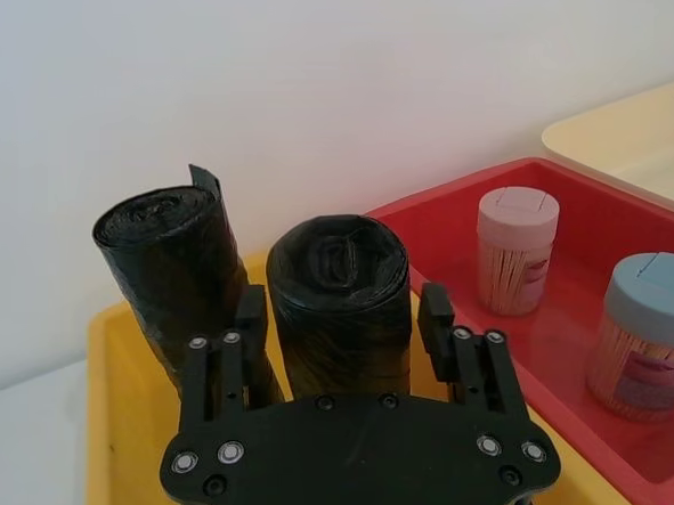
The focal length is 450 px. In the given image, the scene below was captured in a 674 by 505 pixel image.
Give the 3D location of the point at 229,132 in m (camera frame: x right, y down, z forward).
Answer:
(-0.076, -0.085, 0.321)

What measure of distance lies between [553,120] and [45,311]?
1.609ft

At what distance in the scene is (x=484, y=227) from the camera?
29.3 centimetres

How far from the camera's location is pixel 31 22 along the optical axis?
0.244m

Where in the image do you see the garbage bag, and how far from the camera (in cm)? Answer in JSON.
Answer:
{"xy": [340, 283], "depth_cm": 14.2}

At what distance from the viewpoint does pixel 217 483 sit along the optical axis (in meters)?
0.104

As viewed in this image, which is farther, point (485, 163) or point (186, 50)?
point (485, 163)

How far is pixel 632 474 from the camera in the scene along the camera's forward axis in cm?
15.8

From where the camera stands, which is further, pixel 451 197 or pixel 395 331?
pixel 451 197

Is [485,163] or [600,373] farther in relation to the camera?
[485,163]

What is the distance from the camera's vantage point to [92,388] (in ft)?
0.748

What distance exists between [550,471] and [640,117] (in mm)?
494

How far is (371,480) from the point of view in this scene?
102 millimetres

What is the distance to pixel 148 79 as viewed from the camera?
11.08 inches

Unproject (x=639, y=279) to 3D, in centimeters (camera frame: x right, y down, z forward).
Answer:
(14.6, 1.3, 21.4)

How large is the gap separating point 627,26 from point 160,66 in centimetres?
44.7

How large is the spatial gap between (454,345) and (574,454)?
66 mm

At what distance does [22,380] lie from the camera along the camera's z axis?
0.341 metres

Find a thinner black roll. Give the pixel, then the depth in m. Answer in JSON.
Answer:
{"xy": [170, 252], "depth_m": 0.152}
